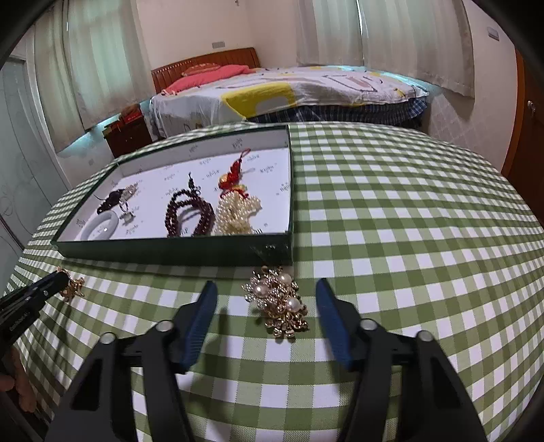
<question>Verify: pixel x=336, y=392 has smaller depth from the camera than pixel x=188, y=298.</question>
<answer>Yes.</answer>
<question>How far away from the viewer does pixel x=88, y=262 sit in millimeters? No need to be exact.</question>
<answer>185 millimetres.</answer>
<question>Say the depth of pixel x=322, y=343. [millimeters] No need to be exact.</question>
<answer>107 millimetres.</answer>
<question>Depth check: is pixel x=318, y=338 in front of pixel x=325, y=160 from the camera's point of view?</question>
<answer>Yes.</answer>
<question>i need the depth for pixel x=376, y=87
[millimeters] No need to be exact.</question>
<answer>744 millimetres.</answer>
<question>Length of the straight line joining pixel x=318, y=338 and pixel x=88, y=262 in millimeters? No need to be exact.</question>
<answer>261 millimetres.</answer>
